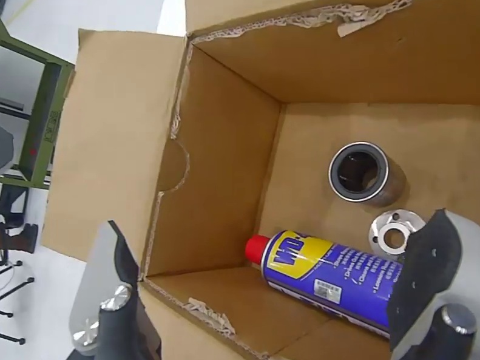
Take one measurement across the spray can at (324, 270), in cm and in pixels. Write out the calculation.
Physical size ≈ 5.9 cm
Edge pixels: (311, 303), (336, 244)
Size in the image = √((336 - 311)² + (303 - 244)²) = 64 px
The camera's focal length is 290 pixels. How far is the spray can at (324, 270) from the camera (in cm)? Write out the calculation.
Depth = focal length × physical size / size in the image = 290 × 5.9 / 64 = 26.7 cm
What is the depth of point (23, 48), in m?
1.234
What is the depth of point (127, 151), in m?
0.270
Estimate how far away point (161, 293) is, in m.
0.257
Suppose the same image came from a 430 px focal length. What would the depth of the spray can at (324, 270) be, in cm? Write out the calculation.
Depth = focal length × physical size / size in the image = 430 × 5.9 / 64 = 39.6 cm
